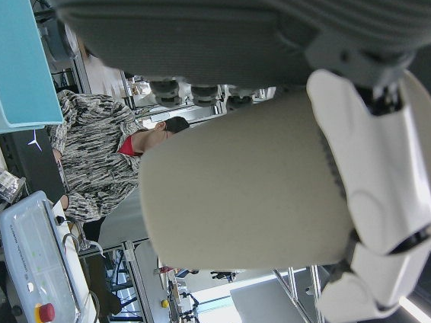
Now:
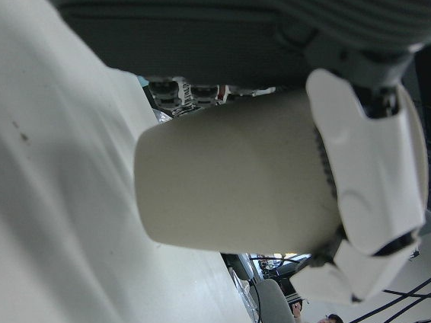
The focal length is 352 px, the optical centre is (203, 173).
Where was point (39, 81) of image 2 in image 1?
out of view
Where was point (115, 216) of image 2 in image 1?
out of view
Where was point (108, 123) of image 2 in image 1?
out of view
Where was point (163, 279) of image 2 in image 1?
out of view
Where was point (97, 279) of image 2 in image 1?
out of view
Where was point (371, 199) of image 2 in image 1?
moved
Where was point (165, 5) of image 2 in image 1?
on the gripper
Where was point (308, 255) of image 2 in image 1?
on the gripper
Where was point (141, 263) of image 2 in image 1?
out of view
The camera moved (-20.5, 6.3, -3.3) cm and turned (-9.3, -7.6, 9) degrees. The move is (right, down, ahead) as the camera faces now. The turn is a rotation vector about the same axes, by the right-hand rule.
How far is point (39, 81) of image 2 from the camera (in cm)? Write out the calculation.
Same point in image 1: out of view, so can't triangulate
Depth by eye: about 17.3 cm
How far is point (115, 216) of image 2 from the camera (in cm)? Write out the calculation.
Same point in image 1: out of view, so can't triangulate
Depth by eye: about 19.9 cm
